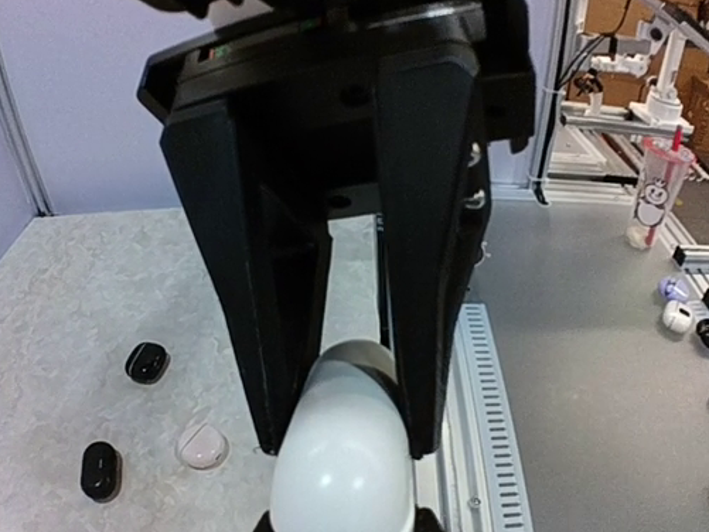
### Depth of the spot at x=544, y=16 from the viewer in cm? Format: JSON
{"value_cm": 67.4}

### Distance of the spot at x=29, y=392 relative to the spot at x=544, y=16 in cm? Format: JSON
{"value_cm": 94.0}

### Looking at this photo, what's the depth of the spot at x=696, y=324 in cm? Format: JSON
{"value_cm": 56.4}

### What's the z-distance of the spot at x=9, y=498 from the camera in cm? Format: JSON
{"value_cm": 39.2}

### How far from the camera would you say the spot at x=496, y=129 is in cm? Format: JSON
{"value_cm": 13.5}

### What depth would a depth sensor at the camera report for the spot at x=29, y=392 in cm? Format: JSON
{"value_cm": 51.0}

